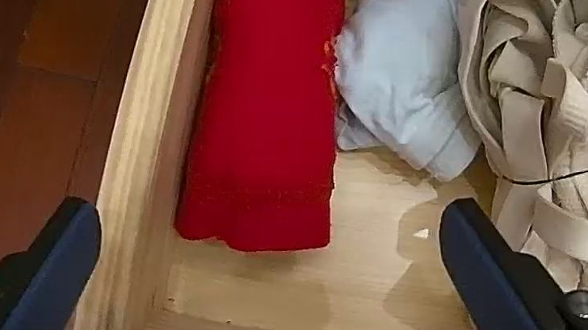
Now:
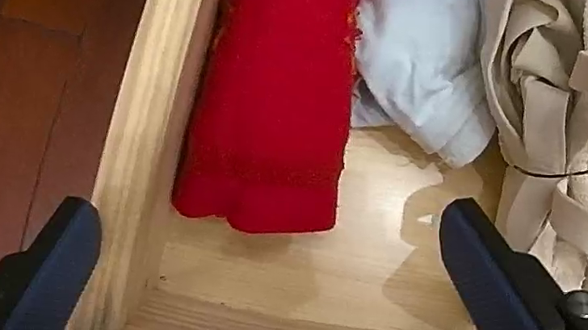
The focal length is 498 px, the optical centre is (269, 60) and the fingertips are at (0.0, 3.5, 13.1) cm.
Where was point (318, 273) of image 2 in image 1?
[318, 291]
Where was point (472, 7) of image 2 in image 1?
[448, 27]
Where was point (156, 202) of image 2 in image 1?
[155, 226]
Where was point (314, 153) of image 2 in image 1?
[304, 174]
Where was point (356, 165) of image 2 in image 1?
[349, 186]
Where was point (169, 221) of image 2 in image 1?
[172, 245]
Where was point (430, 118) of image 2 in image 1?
[414, 135]
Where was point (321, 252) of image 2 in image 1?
[321, 271]
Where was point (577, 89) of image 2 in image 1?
[551, 96]
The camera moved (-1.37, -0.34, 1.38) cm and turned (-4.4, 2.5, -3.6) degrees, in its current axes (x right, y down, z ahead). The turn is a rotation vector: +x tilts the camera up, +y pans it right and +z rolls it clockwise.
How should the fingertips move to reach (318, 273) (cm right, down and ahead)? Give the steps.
Match in image 1: (318, 291)
Lens distortion: large, but it mostly cancels out here
Without the rotation = (318, 291) rotated by (4.4, -2.5, 3.6) degrees = (282, 247)
Parallax in x = 282 − 318 = -36 px
Pixels from centre = 282 − 269 = 13 px
Depth = (focal length × move right − pixels from centre × move ahead) ÷ parallax = (498 × (-1.37) − 13 × 1.38) ÷ (-36) = (-682.26 − 17.94) ÷ (-36) = -700.2 ÷ (-36) = 19.5 cm
Right of the camera ≈ 2.1 cm
Down from the camera ≈ 8.9 cm
From the fingertips = (right, down, depth) − fingertips = (2.1, 8.9, 19.5) − (0.0, 3.5, 13.1) = (2.1, 5.4, 6.4) cm
Would closing now pinch that exact spot? no
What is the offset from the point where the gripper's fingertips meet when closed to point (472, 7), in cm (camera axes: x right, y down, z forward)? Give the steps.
Match in image 1: (448, 27)
Lens distortion: too large to triangulate
Depth ≈ 18.6 cm
Right of the camera ≈ 8.1 cm
Down from the camera ≈ -2.1 cm
From the fingertips = (right, down, depth) − fingertips = (8.1, -2.1, 18.6) − (0.0, 3.5, 13.1) = (8.1, -5.6, 5.5) cm
Would closing now pinch that exact spot? no
